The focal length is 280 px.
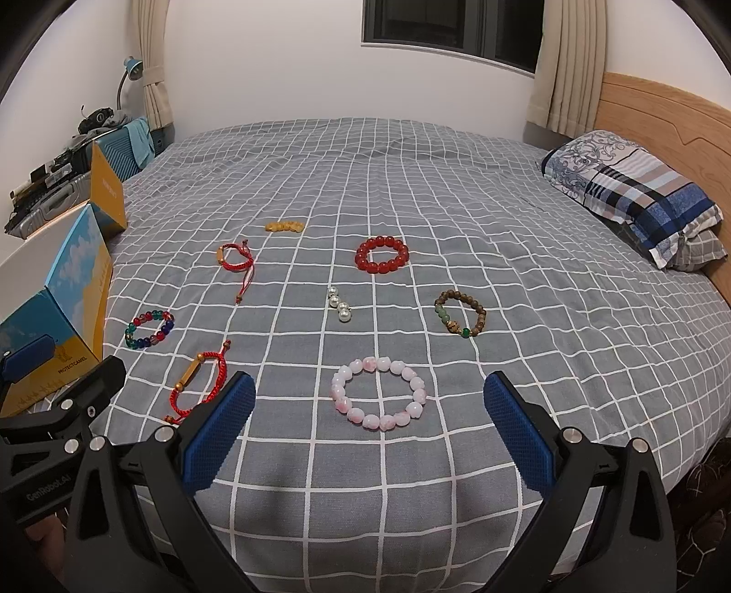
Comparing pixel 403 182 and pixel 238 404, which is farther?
pixel 403 182

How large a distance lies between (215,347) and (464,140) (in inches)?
42.88

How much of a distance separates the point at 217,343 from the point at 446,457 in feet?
0.738

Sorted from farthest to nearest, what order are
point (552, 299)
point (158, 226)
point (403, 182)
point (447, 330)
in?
point (403, 182) > point (158, 226) > point (552, 299) > point (447, 330)

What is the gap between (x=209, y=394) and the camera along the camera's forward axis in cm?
20.1

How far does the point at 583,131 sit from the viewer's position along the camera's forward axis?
2.693ft

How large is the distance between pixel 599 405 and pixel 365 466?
9.05 inches

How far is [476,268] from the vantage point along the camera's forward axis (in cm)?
35.1

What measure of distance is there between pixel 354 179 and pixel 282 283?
0.432 metres

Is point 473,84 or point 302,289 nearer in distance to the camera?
point 302,289

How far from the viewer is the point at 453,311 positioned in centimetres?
29.3

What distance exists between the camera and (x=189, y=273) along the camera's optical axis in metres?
0.324

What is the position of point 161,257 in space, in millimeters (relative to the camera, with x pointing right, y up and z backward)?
(-312, 60, -346)

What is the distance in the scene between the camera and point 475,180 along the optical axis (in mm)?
695

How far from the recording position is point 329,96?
0.981 metres

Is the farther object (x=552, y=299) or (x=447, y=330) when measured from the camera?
(x=552, y=299)

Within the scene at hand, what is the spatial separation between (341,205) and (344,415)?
1.280 feet

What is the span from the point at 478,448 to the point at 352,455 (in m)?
0.091

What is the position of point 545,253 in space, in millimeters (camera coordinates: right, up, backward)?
(283, 69, -378)

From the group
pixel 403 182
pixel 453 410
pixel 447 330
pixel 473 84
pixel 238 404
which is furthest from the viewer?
pixel 473 84

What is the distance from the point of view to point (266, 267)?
1.092 feet

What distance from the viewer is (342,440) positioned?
18.0cm

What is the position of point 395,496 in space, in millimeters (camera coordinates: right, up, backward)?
(18, -130, -148)
